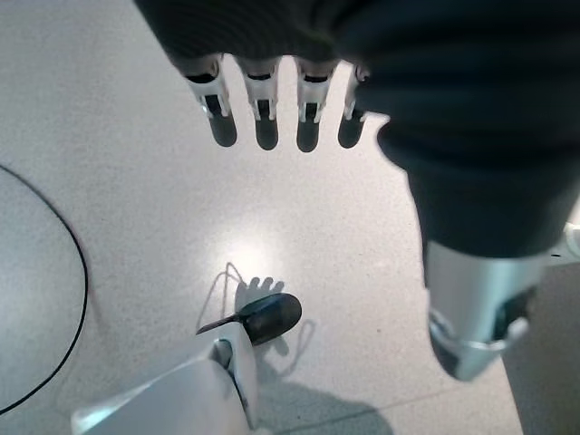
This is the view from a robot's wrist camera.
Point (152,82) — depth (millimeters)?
653
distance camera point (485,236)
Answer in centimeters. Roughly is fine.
7
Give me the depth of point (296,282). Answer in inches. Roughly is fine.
22
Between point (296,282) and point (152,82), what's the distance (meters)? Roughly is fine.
0.56
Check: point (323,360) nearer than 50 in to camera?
yes
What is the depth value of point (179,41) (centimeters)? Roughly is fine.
8
